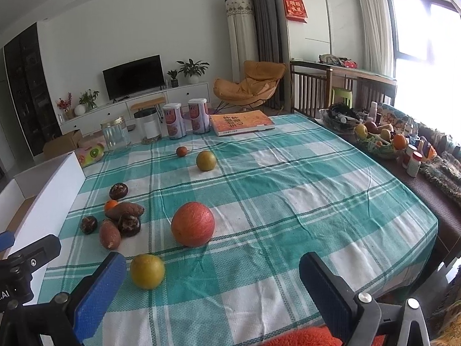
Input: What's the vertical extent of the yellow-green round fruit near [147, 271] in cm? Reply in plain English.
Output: Its top is 4.5 cm up.
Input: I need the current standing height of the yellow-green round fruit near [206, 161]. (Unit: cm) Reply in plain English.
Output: It's 4.0 cm tall.
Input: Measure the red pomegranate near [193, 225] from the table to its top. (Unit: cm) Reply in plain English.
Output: Its top is 6.4 cm up.
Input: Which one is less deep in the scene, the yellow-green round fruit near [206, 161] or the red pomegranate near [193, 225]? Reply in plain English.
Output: The red pomegranate is in front.
